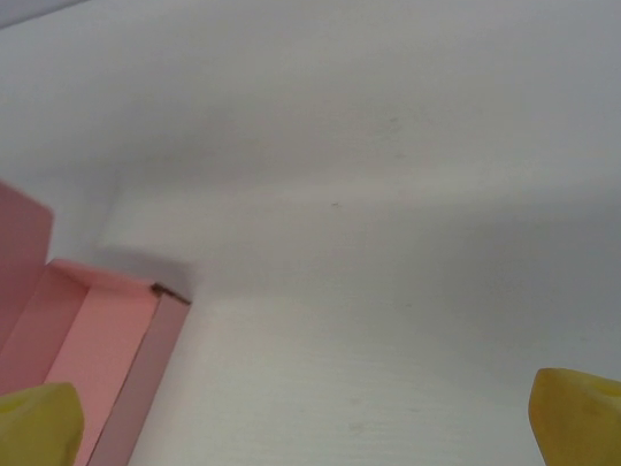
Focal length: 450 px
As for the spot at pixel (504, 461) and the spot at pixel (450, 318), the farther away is the spot at pixel (450, 318).
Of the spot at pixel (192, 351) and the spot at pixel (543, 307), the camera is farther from the spot at pixel (192, 351).
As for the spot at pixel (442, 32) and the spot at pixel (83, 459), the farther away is the spot at pixel (442, 32).
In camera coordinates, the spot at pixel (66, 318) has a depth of 12.7 in.
